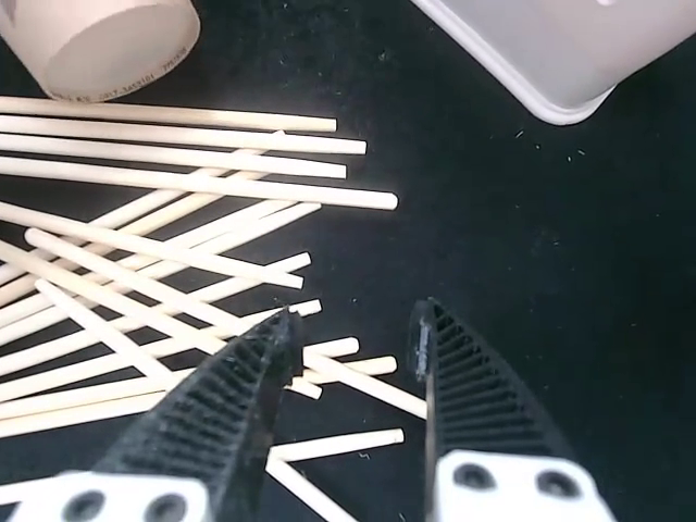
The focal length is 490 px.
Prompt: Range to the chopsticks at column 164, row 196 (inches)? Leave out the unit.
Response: 6.7

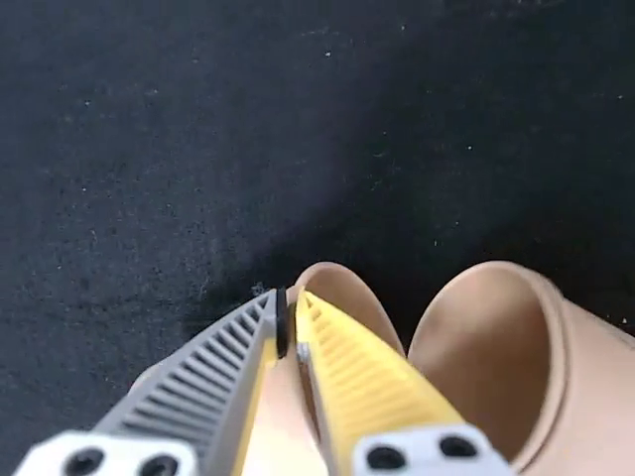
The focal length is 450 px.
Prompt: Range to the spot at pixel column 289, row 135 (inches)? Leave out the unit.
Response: 6.2

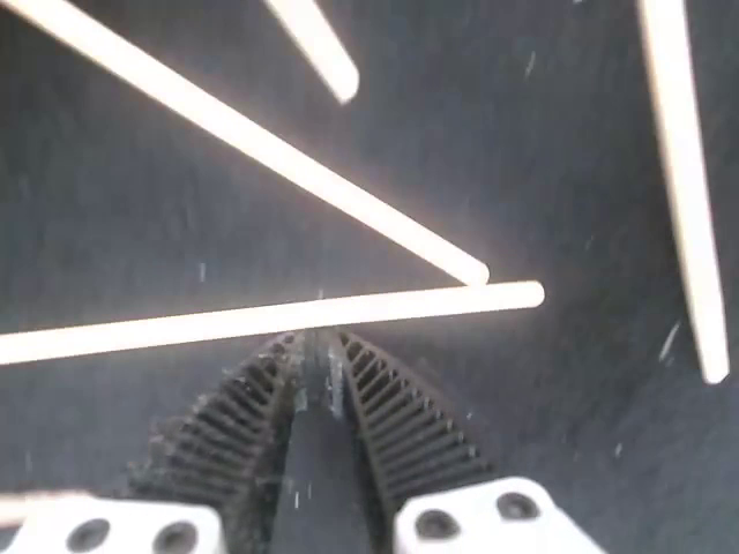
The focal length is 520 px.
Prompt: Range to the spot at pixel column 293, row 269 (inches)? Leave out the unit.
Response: 4.5

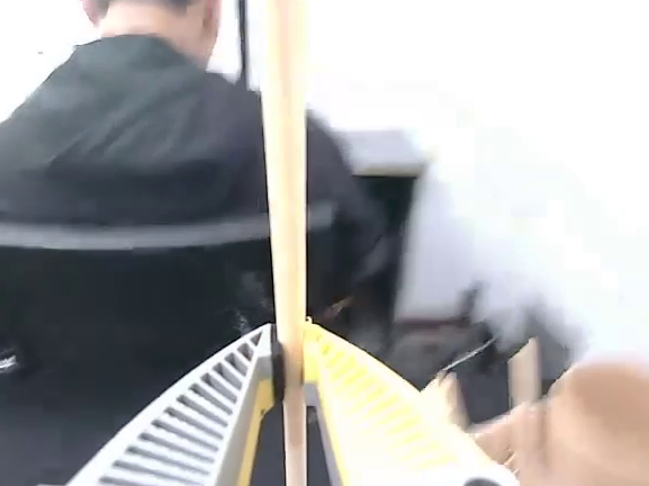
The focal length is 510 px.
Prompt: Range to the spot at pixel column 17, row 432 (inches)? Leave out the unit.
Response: 17.6

